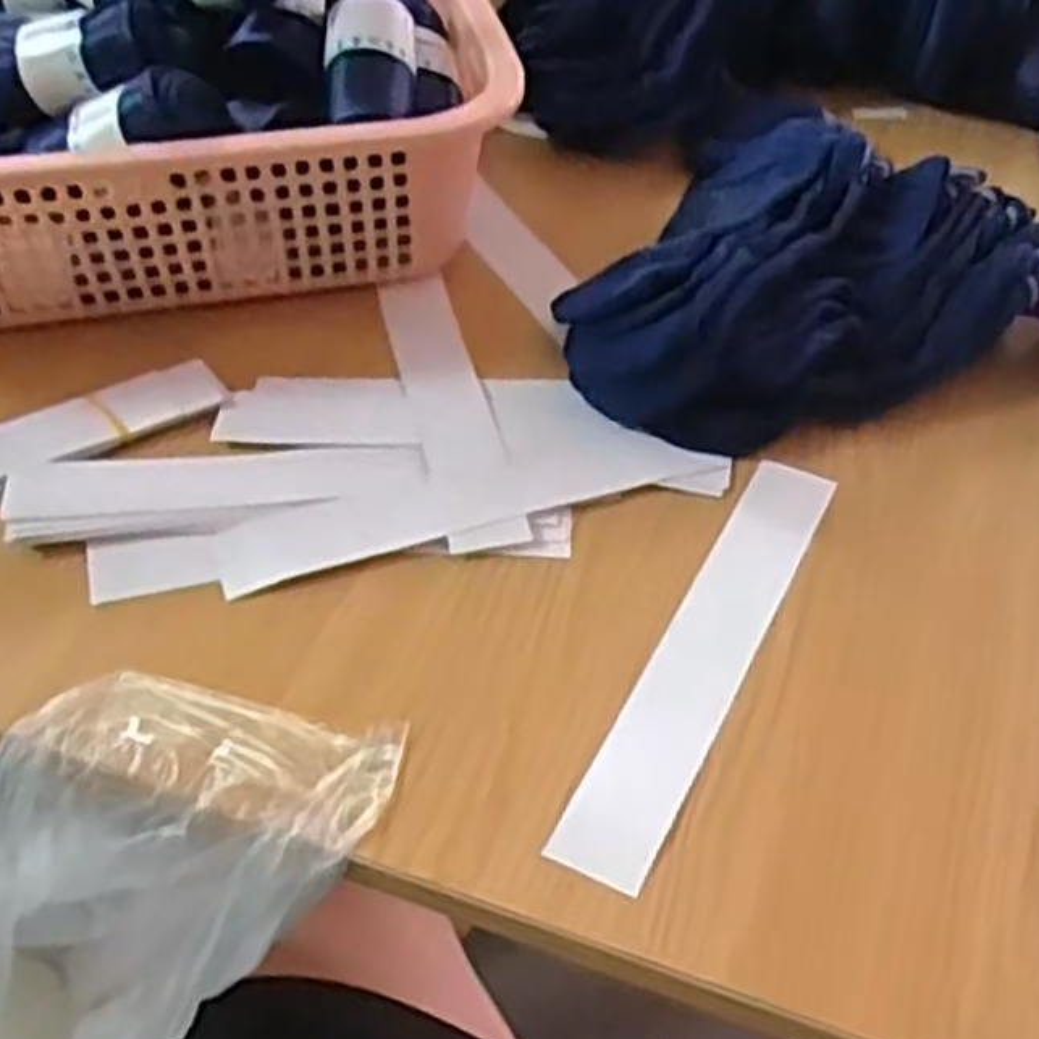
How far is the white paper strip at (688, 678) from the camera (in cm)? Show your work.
Edges: (795, 467), (589, 879)
True size: about 17.8 cm
Size in pixels = sqrt((795 - 589)^2 + (879 - 467)^2) = 461 px
Focal length: about 1200 px
Distance from the camera = focal length * true size / size in pixels = 1200 * 17.8 / 461 = 46.3 cm
